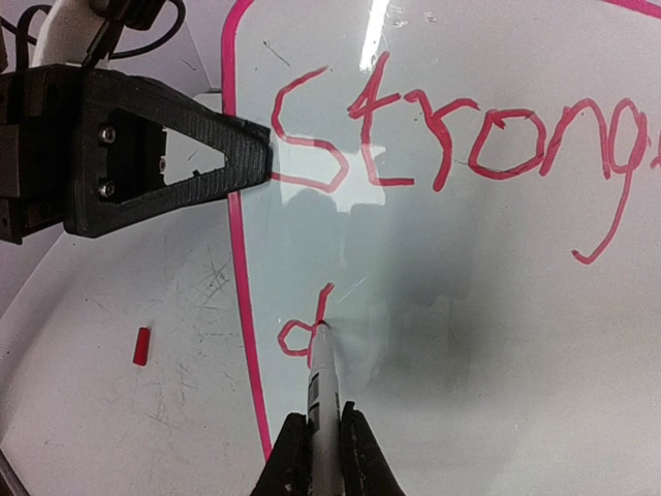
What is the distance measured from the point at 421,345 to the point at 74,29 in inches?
8.10

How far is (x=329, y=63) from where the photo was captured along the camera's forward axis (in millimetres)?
115

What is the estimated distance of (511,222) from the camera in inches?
4.63

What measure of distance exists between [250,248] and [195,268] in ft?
0.890

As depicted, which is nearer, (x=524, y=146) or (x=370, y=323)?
(x=524, y=146)

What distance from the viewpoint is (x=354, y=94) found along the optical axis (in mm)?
117

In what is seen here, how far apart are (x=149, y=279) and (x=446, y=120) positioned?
38.3cm

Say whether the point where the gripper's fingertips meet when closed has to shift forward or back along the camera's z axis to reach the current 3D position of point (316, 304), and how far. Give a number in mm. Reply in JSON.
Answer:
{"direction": "forward", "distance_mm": 52}

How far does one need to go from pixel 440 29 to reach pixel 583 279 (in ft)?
0.358

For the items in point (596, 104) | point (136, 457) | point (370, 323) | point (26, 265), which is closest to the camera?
point (596, 104)

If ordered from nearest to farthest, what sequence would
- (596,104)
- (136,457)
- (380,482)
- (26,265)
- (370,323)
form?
(380,482) → (596,104) → (370,323) → (136,457) → (26,265)

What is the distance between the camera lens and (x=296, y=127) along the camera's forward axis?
125 millimetres

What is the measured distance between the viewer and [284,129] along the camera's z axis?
0.126 metres

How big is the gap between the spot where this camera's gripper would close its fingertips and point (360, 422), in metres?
0.017

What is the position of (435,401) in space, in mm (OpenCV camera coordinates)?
(53, 72, 153)

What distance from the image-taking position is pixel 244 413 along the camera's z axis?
0.280 m

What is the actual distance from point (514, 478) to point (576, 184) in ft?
0.562

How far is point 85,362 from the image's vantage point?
33.2cm

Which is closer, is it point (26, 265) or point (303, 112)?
point (303, 112)

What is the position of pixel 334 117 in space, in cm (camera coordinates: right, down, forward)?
(0.4, -4.7, 12.1)

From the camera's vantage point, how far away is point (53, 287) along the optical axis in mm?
414

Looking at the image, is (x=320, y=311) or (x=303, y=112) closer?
(x=303, y=112)

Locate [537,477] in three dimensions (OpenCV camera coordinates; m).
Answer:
(0.129, 0.138, 0.156)

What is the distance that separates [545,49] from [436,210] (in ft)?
0.242

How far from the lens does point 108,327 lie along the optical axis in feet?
1.174

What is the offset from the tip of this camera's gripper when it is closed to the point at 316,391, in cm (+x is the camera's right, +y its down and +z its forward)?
(-0.4, -0.8, 0.9)

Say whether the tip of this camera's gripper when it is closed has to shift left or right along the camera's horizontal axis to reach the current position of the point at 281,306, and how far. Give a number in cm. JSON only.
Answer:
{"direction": "left", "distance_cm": 2.0}
